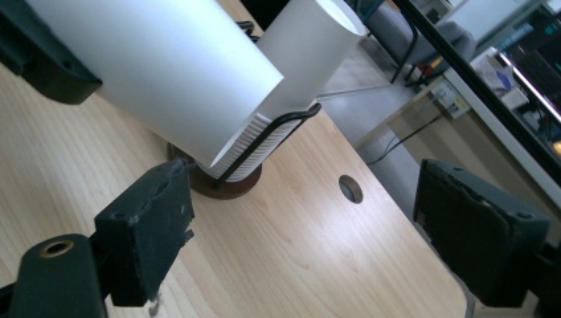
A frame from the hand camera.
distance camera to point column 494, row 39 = 3.571 meters
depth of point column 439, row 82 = 1.308 meters
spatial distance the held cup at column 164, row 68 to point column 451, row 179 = 0.098 meters
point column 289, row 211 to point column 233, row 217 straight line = 0.076 meters
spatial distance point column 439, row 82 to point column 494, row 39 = 3.203 meters
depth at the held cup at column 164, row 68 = 0.102 meters
